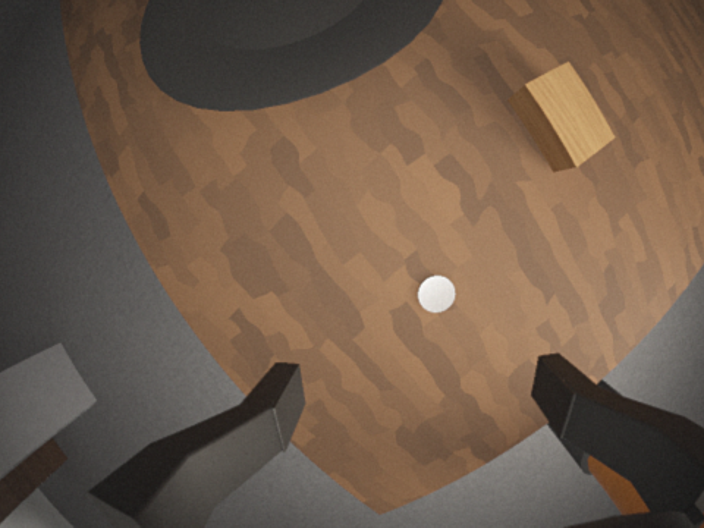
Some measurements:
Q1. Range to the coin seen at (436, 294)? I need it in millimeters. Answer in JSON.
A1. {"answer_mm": 205}

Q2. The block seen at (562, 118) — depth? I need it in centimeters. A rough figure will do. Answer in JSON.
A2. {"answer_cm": 15}

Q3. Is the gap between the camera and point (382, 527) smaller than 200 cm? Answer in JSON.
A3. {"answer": true}

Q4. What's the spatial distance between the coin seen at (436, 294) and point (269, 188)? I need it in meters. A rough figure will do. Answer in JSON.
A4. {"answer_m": 0.14}

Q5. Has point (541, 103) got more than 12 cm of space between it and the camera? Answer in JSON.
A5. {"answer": true}

